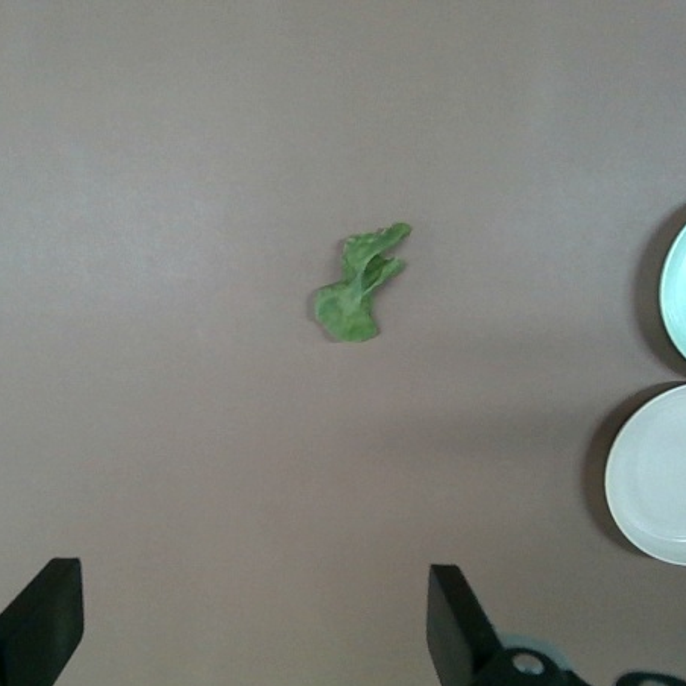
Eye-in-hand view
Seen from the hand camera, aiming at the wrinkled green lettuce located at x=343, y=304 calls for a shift up.
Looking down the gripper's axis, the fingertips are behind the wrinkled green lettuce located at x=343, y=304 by 42.7 cm.
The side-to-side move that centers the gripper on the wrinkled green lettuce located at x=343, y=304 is 5.9 cm right.
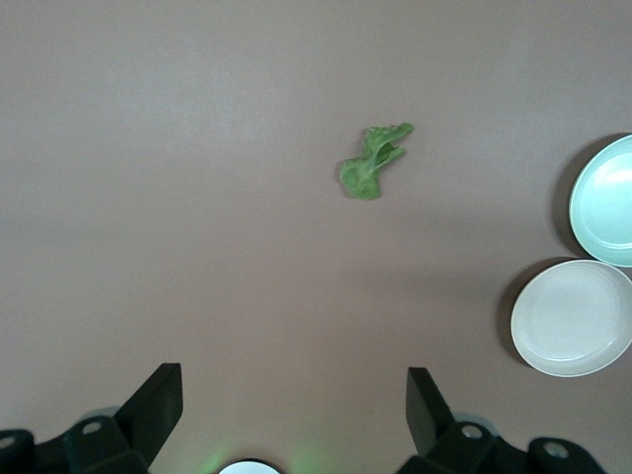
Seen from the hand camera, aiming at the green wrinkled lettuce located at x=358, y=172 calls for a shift up.
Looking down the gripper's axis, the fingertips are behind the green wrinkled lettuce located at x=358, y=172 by 40.4 cm.
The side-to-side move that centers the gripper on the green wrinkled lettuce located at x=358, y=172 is 6.7 cm right.
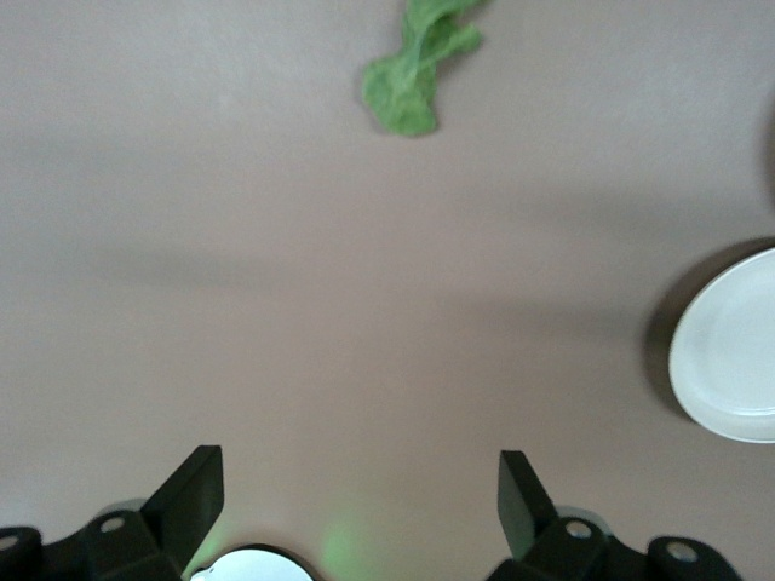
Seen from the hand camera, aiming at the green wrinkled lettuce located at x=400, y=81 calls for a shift up.
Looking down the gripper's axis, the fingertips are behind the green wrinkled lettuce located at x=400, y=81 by 20.9 cm.
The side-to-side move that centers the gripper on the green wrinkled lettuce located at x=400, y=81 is 1.7 cm right.
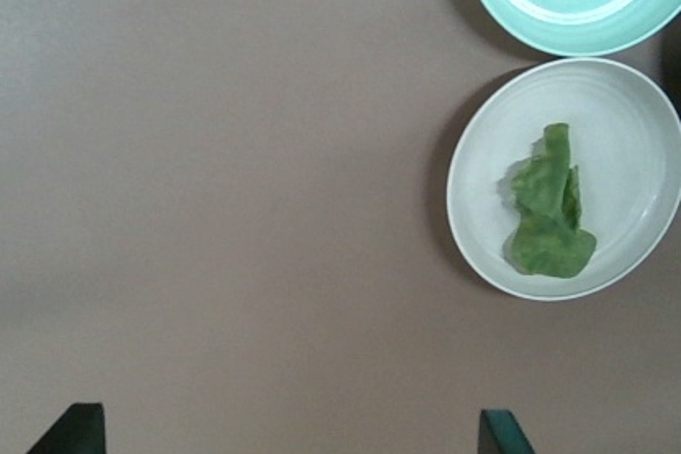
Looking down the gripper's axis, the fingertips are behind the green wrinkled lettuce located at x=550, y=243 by 33.3 cm.
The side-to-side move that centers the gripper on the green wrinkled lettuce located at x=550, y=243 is 18.1 cm right.
